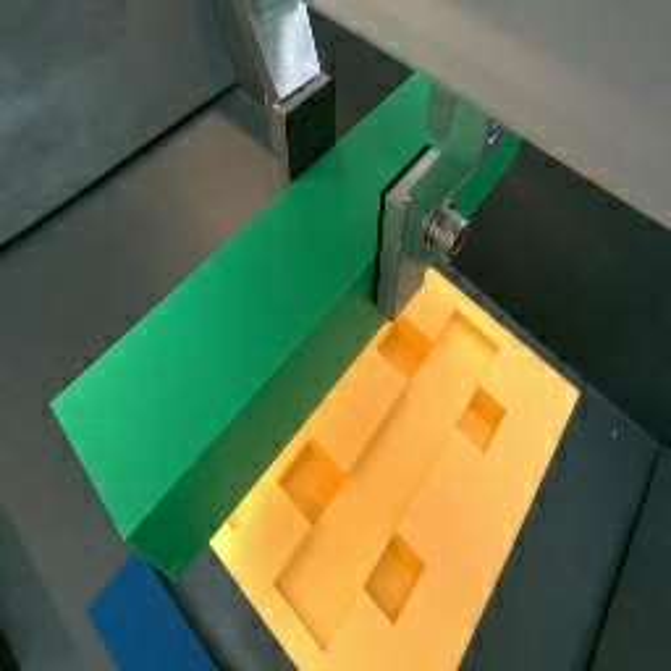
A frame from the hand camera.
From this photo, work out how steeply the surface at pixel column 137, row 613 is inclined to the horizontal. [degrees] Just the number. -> 2
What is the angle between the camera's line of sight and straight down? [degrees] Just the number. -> 33
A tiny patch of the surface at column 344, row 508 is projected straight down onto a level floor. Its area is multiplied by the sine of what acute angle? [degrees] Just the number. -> 89
